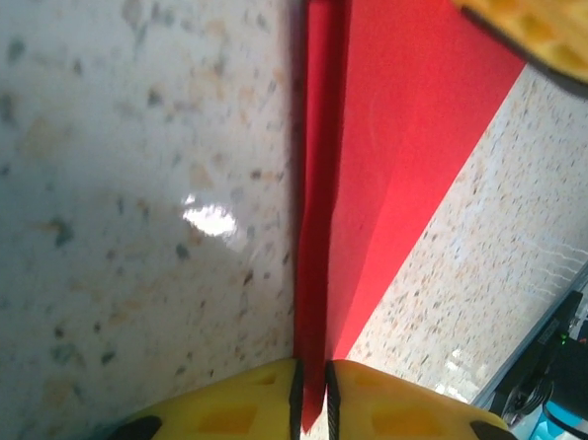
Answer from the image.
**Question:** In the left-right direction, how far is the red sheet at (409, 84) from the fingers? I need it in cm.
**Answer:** Right 2.0 cm.

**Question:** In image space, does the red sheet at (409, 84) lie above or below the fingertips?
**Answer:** Above.

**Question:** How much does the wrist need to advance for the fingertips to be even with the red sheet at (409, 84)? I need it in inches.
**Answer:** 0.9 in.

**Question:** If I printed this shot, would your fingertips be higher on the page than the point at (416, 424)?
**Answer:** Yes.

